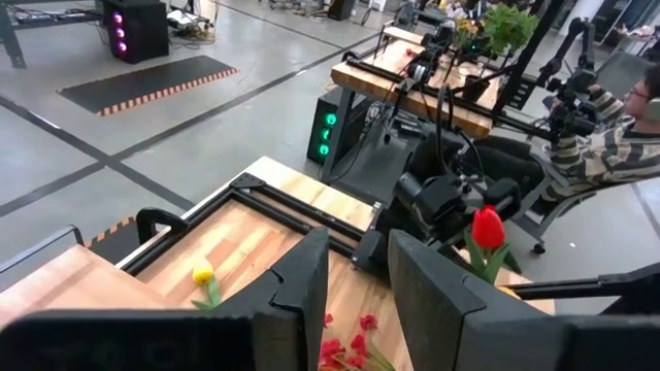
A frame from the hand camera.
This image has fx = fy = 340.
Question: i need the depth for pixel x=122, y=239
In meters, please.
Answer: 1.59 meters.

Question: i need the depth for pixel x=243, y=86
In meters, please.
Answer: 3.22 meters.

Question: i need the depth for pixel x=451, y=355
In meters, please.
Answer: 0.06 meters.

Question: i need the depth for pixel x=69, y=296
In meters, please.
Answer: 0.37 meters.

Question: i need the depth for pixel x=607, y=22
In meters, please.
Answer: 4.66 meters.

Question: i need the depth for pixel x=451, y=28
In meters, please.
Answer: 1.57 meters.

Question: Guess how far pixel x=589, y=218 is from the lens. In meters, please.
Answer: 2.54 meters.

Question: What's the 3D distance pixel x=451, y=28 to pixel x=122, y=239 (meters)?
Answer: 1.86 meters.

